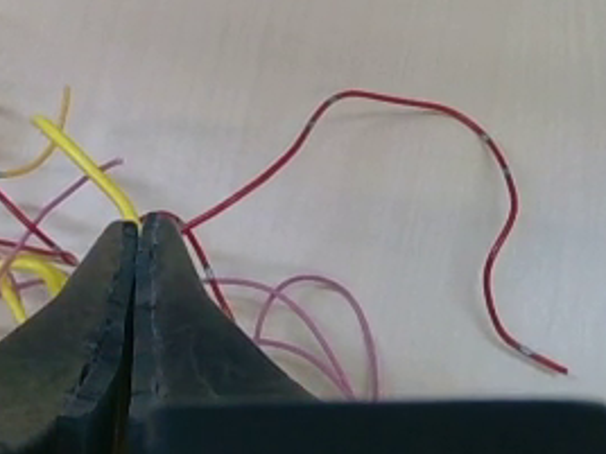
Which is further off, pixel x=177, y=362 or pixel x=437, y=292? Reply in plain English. Pixel x=437, y=292, I'd say.
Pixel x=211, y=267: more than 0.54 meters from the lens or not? no
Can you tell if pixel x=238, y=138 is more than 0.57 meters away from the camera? no
